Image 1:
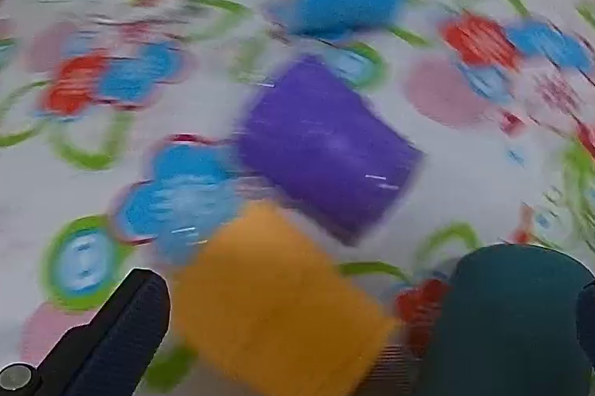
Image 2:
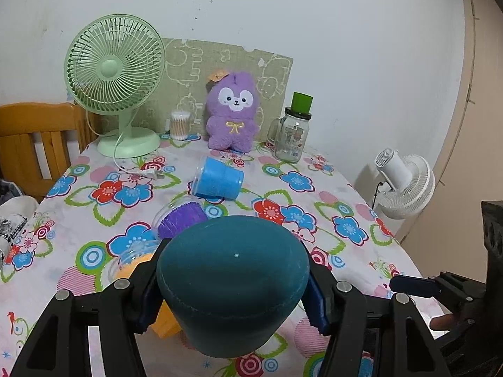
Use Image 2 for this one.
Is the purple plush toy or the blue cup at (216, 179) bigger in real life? The purple plush toy
